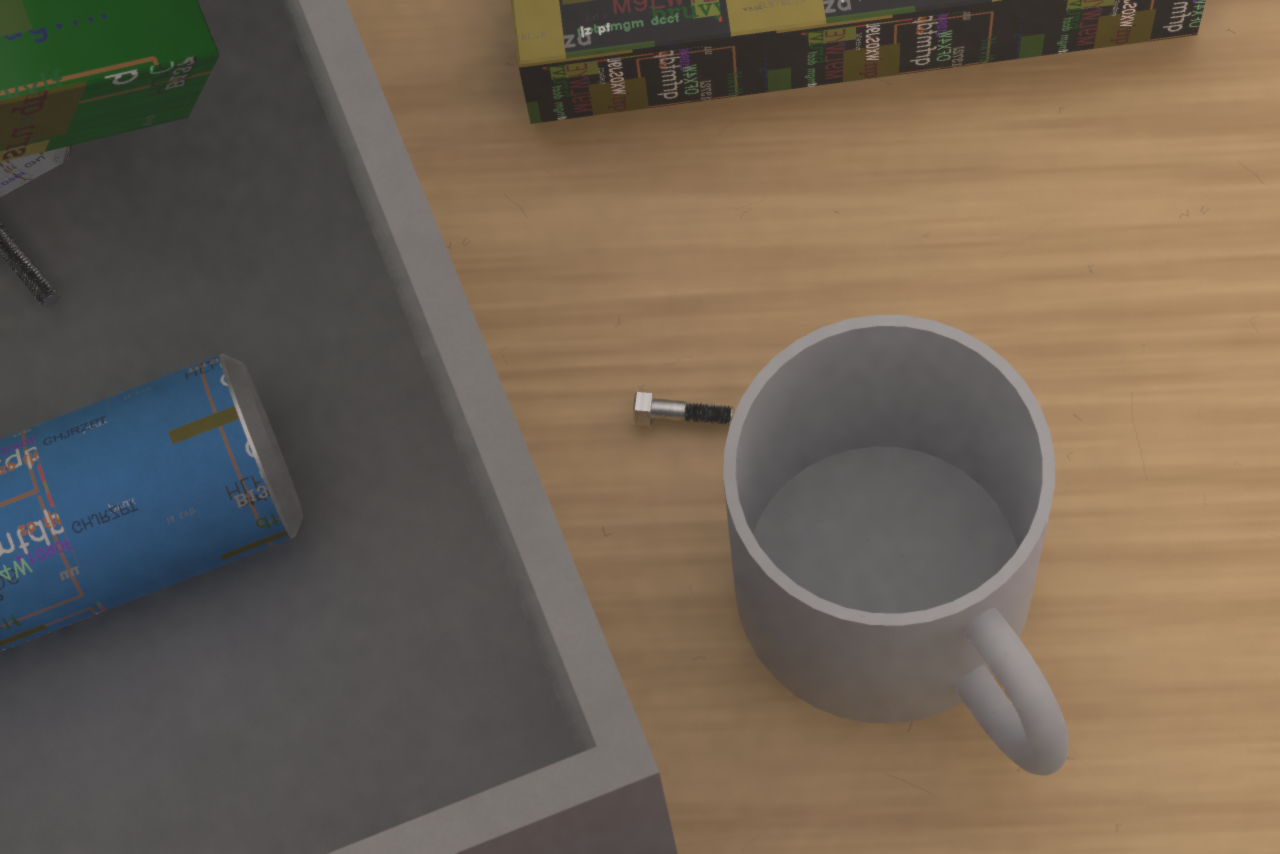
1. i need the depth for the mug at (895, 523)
The depth is 79.2 cm.
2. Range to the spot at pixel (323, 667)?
About 78.9 cm.
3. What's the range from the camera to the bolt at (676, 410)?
About 80.4 cm.
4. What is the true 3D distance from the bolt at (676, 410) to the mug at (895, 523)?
Straight line: 6.8 cm.
